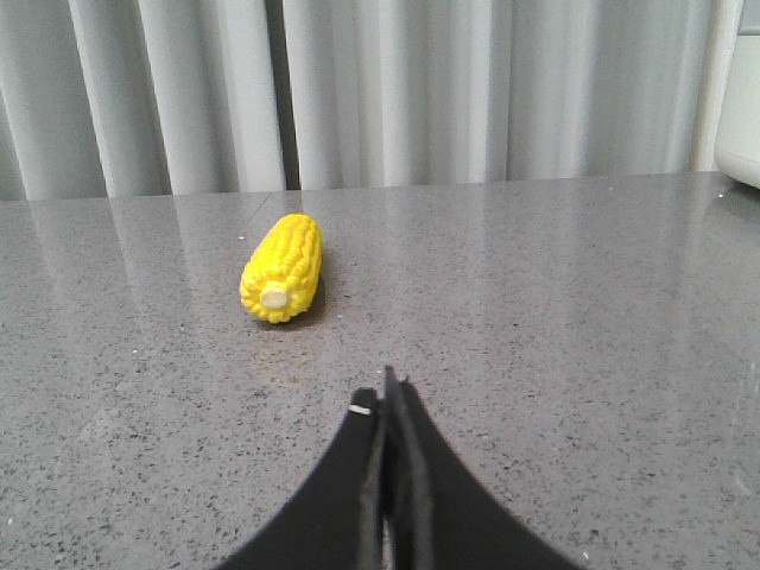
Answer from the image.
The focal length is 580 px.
how much further does the gripper need to advance to be level with the corn near 282,268
[m] Answer in a sentence.
=> Only counting the approach direction, the corn near 282,268 is forward of the fingertip plane by 0.256m.
Is the corn near 282,268 left or right of the robot hand? Tell me briefly.
=> The corn near 282,268 is positioned to the gripper's left.
